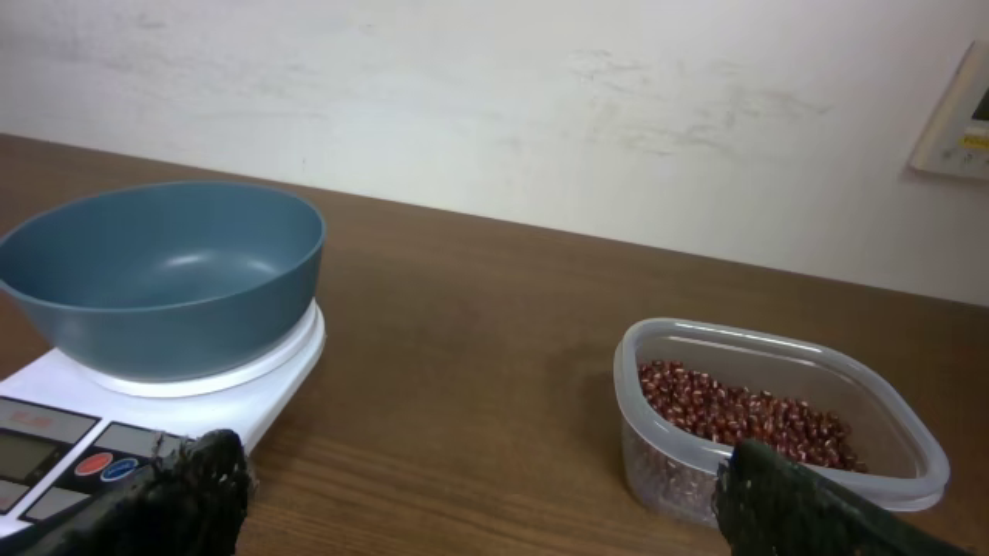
To put the bowl at (159, 272) dead centre, is aiming the camera a bit more to the left the correct fix?
=> Yes
To centre the bowl at (159, 272) in the photo, should the bowl at (159, 272) be slid left or right, as seen from the camera?
=> Right
